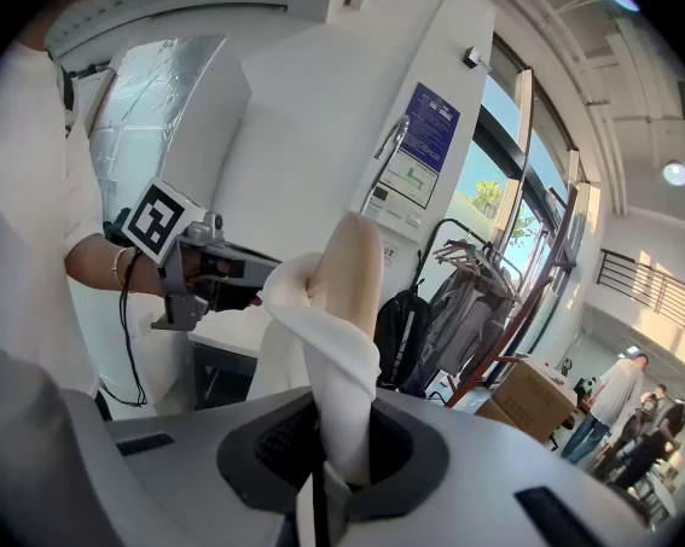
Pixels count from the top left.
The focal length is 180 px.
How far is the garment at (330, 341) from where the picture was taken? 8.5 cm
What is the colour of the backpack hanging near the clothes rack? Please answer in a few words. The backpack is black.
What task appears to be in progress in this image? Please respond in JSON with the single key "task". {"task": "handling a piece of soft white fabric with hand-held grippers"}
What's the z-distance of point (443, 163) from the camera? 85.0 cm
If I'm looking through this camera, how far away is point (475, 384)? 53.3 cm
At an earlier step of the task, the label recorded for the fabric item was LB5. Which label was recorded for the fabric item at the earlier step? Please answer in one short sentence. The recorded label was LB5.
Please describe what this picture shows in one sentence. The picture shows a wide-angle indoor view from a gripper with pale, soft material at its jaws, a person operating another gripper bearing a black-and-white marker on the left, and a clothes rack, a cardboard box and several people near tall windows on the right.
